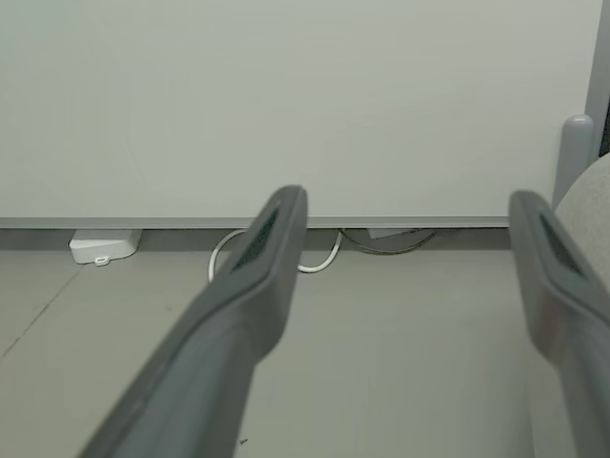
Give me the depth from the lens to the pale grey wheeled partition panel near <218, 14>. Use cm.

61.8 centimetres.

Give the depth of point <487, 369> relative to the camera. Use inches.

24.0 inches.

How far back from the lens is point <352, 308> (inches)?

28.8 inches.

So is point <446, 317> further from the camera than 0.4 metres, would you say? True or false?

True.

